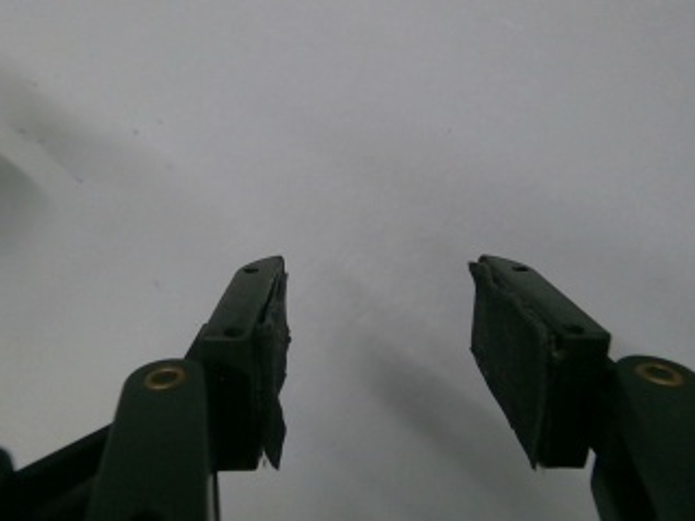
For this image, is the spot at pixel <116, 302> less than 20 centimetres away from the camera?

yes

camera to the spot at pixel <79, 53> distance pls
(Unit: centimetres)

19.5 centimetres

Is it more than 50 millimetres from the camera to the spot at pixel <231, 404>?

yes

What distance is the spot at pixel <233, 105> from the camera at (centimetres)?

18.3 centimetres

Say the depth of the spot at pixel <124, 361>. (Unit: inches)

5.9 inches

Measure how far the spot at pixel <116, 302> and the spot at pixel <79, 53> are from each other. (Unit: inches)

4.5 inches

